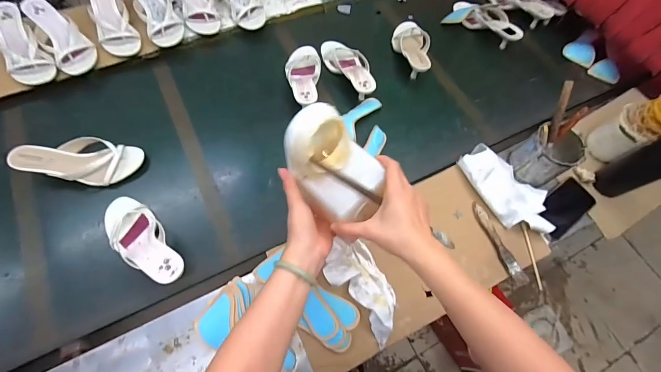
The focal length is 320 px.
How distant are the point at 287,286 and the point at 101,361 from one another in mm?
387

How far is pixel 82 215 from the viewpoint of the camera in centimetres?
64.9

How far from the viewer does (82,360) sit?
0.52 m

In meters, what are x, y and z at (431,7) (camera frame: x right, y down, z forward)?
(0.323, -0.570, 1.019)

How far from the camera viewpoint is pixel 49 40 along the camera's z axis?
788 millimetres

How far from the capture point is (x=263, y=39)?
897 mm

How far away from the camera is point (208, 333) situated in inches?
21.47

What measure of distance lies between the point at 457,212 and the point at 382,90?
369 mm

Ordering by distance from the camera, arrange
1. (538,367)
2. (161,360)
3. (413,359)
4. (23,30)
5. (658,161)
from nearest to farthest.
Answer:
(538,367) → (161,360) → (658,161) → (23,30) → (413,359)

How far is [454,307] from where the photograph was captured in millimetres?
354

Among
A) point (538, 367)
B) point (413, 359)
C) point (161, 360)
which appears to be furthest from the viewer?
point (413, 359)

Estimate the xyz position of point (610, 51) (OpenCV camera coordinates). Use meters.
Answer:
(0.781, -0.374, 0.890)

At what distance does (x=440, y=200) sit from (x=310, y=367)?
0.43 m

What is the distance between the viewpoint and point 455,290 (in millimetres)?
353

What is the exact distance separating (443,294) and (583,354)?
1.39 m

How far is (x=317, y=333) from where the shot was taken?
53.8 cm

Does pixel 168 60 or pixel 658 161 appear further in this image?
pixel 168 60

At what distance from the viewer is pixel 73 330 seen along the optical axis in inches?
21.66

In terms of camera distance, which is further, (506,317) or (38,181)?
(38,181)

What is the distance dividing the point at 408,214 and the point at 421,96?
545 millimetres

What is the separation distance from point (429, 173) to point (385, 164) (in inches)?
13.94

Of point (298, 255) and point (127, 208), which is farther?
point (127, 208)

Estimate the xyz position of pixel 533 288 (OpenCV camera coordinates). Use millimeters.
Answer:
(872, 440, 1369)
